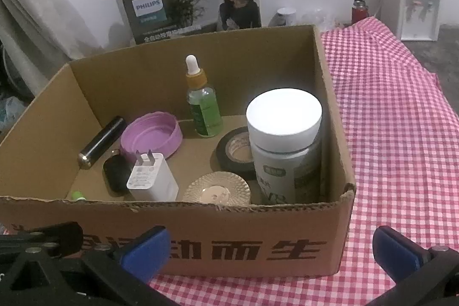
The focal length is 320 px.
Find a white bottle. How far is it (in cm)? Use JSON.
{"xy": [285, 118], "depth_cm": 19.4}
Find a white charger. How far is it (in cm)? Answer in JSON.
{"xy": [151, 181], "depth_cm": 24.7}
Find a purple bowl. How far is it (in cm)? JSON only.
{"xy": [156, 133], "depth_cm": 35.5}
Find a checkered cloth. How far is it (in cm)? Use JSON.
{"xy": [427, 182], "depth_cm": 27.3}
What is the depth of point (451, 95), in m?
1.104
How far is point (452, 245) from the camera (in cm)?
22.5
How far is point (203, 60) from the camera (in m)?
0.321
